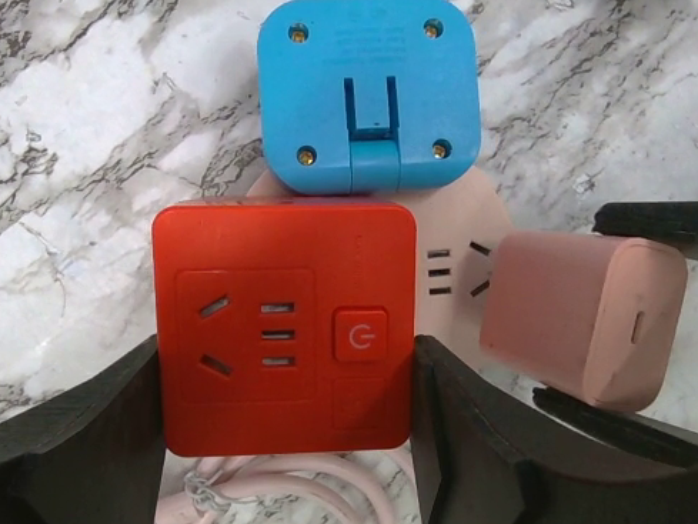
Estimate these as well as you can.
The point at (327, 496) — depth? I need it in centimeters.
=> 22.3 cm
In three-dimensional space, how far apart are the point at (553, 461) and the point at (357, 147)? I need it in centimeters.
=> 11.2 cm
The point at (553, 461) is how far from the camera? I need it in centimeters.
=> 7.1 cm
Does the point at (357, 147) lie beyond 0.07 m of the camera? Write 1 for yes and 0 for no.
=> 1
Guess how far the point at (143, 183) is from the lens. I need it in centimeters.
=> 20.1 cm
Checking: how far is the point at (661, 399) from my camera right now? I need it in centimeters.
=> 24.1 cm
